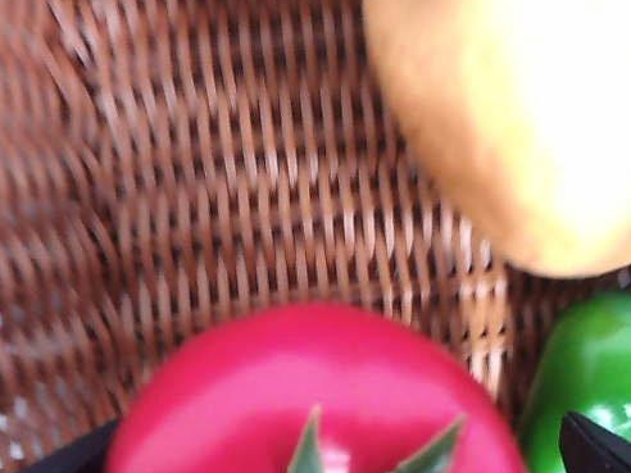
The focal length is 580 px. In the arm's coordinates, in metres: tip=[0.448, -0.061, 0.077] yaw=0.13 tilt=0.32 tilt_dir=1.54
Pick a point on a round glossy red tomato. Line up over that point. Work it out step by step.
Round glossy red tomato: at (312, 463)
Where the gripper would land: (352, 431)
Offset right in the picture: about -0.008 m
Offset up in the picture: about 0.004 m
Picture right, in the arm's axes = (cos(yaw), sin(yaw)) = (cos(0.13), sin(0.13)) = (0.992, 0.130)
Picture up, in the arm's axes = (-sin(yaw), cos(yaw)) = (-0.130, 0.992)
Move = offset right * picture right + offset up * picture up = -0.008 * (0.992, 0.130) + 0.004 * (-0.130, 0.992) = (-0.008, 0.003) m
Goal = tip + move = (0.448, -0.061) + (-0.008, 0.003) = (0.440, -0.058) m
Distance to move = sqrt((-0.008)^2 + 0.003^2) = 0.009 m
Lined up before moving (within 0.02 m)? 0.009 < 0.02, so yes
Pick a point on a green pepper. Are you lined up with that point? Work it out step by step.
Green pepper: at (603, 405)
Where the gripper would land: (352, 431)
Offset right in the picture: about 0.059 m
Offset up in the picture: about 0.002 m
Picture right, in the arm's axes = (cos(yaw), sin(yaw)) = (cos(0.13), sin(0.13)) = (0.992, 0.130)
Picture up, in the arm's axes = (-sin(yaw), cos(yaw)) = (-0.130, 0.992)
Move = offset right * picture right + offset up * picture up = 0.059 * (0.992, 0.130) + 0.002 * (-0.130, 0.992) = (0.058, 0.010) m
Goal = tip + move = (0.448, -0.061) + (0.058, 0.010) = (0.506, -0.051) m
Distance to move = sqrt(0.058^2 + 0.010^2) = 0.059 m
Lined up (within 0.02 m)? 0.059 >= 0.02, so no
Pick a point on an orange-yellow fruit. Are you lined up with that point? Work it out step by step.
Orange-yellow fruit: at (555, 113)
Where the gripper would land: (352, 431)
Offset right in the picture: about 0.036 m
Offset up in the picture: about 0.062 m
Picture right, in the arm's axes = (cos(yaw), sin(yaw)) = (cos(0.13), sin(0.13)) = (0.992, 0.130)
Picture up, in the arm's axes = (-sin(yaw), cos(yaw)) = (-0.130, 0.992)
Move = offset right * picture right + offset up * picture up = 0.036 * (0.992, 0.130) + 0.062 * (-0.130, 0.992) = (0.028, 0.066) m
Goal = tip + move = (0.448, -0.061) + (0.028, 0.066) = (0.476, 0.005) m
Distance to move = sqrt(0.028^2 + 0.066^2) = 0.072 m
Lined up (within 0.02 m)? 0.072 >= 0.02, so no
